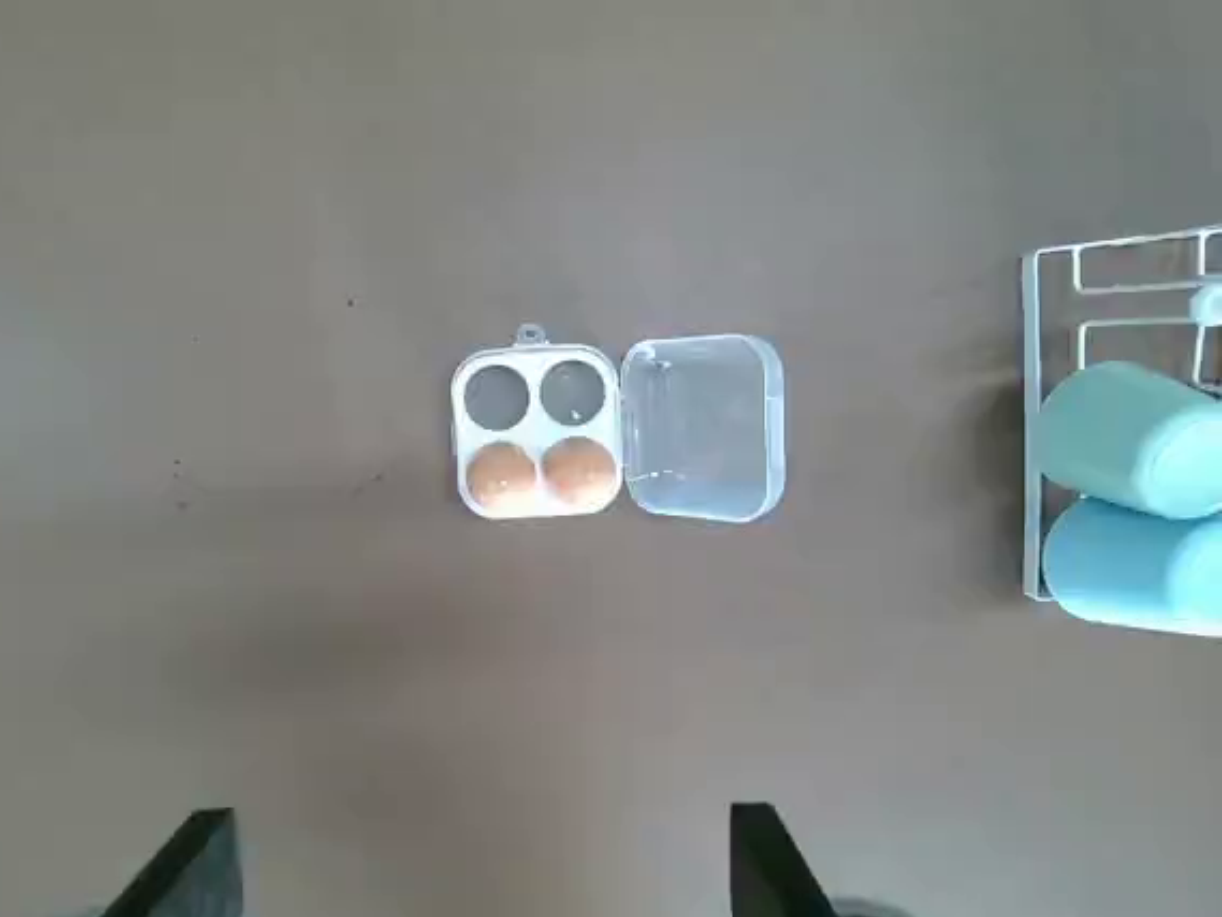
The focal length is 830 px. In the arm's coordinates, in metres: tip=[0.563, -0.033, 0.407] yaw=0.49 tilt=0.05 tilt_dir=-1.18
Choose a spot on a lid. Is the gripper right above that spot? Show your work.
Lid: at (703, 449)
Going straight down, the gripper lands at: (528, 511)
Error right in the image ≈ 0.106 m
Error up in the image ≈ 0.037 m
Image right, in the arm's axes = (cos(yaw), sin(yaw)) = (cos(0.49), sin(0.49)) = (0.882, 0.471)
Image up, in the arm's axes = (-sin(yaw), cos(yaw)) = (-0.471, 0.882)
Move = error right × image right + error up × image up = 0.106 × (0.882, 0.471) + 0.037 × (-0.471, 0.882) = (0.076, 0.083) m
New position = tip + move = (0.563, -0.033) + (0.076, 0.083) = (0.639, 0.050) m
Distance to move = √(0.076² + 0.083²) = 0.113 m
Lined up (within 0.02 m)? 0.113 ≥ 0.02, so no
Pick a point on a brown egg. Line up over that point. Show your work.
Brown egg: at (580, 467)
Going straight down, the gripper lands at: (528, 511)
Error right in the image ≈ 0.032 m
Error up in the image ≈ 0.027 m
Image right, in the arm's axes = (cos(yaw), sin(yaw)) = (cos(0.49), sin(0.49)) = (0.882, 0.471)
Image up, in the arm's axes = (-sin(yaw), cos(yaw)) = (-0.471, 0.882)
Move = error right × image right + error up × image up = 0.032 × (0.882, 0.471) + 0.027 × (-0.471, 0.882) = (0.016, 0.039) m
New position = tip + move = (0.563, -0.033) + (0.016, 0.039) = (0.579, 0.006) m
Distance to move = √(0.016² + 0.039²) = 0.042 m
Lined up before moving (within 0.02 m)? 0.042 ≥ 0.02, so no
